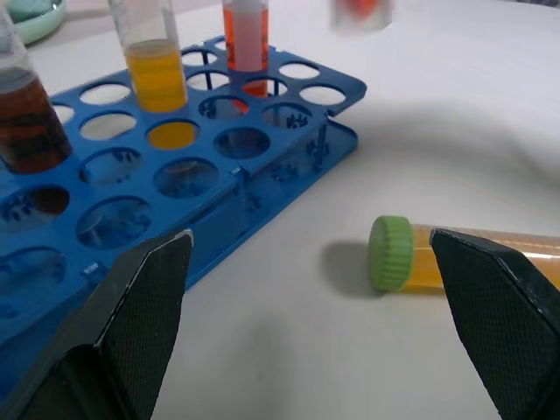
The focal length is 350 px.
> Quick one: depth of the red tube seen at column 245, row 35? (in mm) Leave out the unit.
215
> From the camera, how far is the point at column 477, row 291? (in mm) Leave out the unit.
78
> For the point at column 148, row 38 and the point at column 465, row 217, whose distance to the camera is larger?
point at column 465, row 217
> Say which is more distant from the camera: the point at column 262, row 195 or the point at column 376, row 259.
point at column 262, row 195
